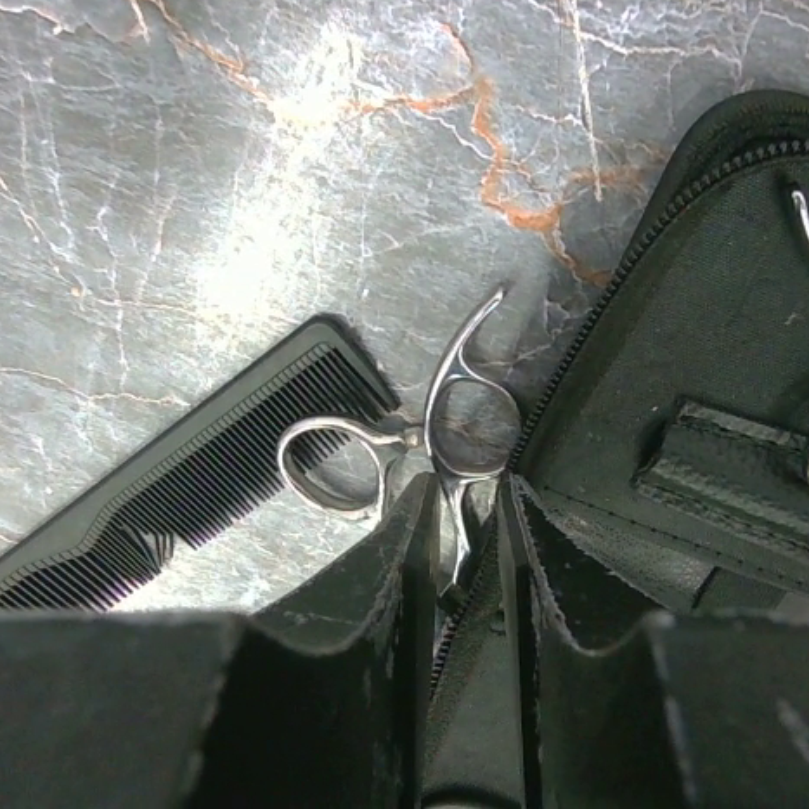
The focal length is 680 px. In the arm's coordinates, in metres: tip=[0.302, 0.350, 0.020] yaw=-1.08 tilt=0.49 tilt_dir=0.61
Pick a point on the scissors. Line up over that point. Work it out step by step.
Scissors: pixel (430, 437)
Going straight down, the gripper lands at: (471, 474)
Error right in the image: about -0.009 m
Error up in the image: about 0.008 m
Image right, in the arm's axes = (cos(yaw), sin(yaw)) = (cos(-1.08), sin(-1.08)) = (0.471, -0.882)
Image up, in the arm's axes = (-sin(yaw), cos(yaw)) = (0.882, 0.471)
Move = error right * image right + error up * image up = -0.009 * (0.471, -0.882) + 0.008 * (0.882, 0.471) = (0.003, 0.012) m
New position = tip + move = (0.302, 0.350) + (0.003, 0.012) = (0.305, 0.362) m
Distance to move = sqrt(0.003^2 + 0.012^2) = 0.012 m
Already lined up (within 0.02 m)? 0.012 < 0.02, so yes
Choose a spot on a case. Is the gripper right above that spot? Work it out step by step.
Case: pixel (707, 307)
Going straight down, the gripper lands at: (471, 474)
Error right in the image: about 0.046 m
Error up in the image: about 0.041 m
Image right, in the arm's axes = (cos(yaw), sin(yaw)) = (cos(-1.08), sin(-1.08)) = (0.471, -0.882)
Image up, in the arm's axes = (-sin(yaw), cos(yaw)) = (0.882, 0.471)
Move = error right * image right + error up * image up = 0.046 * (0.471, -0.882) + 0.041 * (0.882, 0.471) = (0.058, -0.021) m
New position = tip + move = (0.302, 0.350) + (0.058, -0.021) = (0.360, 0.329) m
Distance to move = sqrt(0.058^2 + (-0.021)^2) = 0.062 m
Lined up (within 0.02 m)? 0.062 >= 0.02, so no
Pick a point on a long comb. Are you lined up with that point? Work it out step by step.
Long comb: pixel (170, 480)
Going straight down, the gripper lands at: (471, 474)
Error right in the image: about -0.073 m
Error up in the image: about -0.004 m
Image right, in the arm's axes = (cos(yaw), sin(yaw)) = (cos(-1.08), sin(-1.08)) = (0.471, -0.882)
Image up, in the arm's axes = (-sin(yaw), cos(yaw)) = (0.882, 0.471)
Move = error right * image right + error up * image up = -0.073 * (0.471, -0.882) + (-0.004) * (0.882, 0.471) = (-0.038, 0.063) m
New position = tip + move = (0.302, 0.350) + (-0.038, 0.063) = (0.264, 0.413) m
Distance to move = sqrt((-0.038)^2 + 0.063^2) = 0.074 m
Lined up (within 0.02 m)? 0.074 >= 0.02, so no
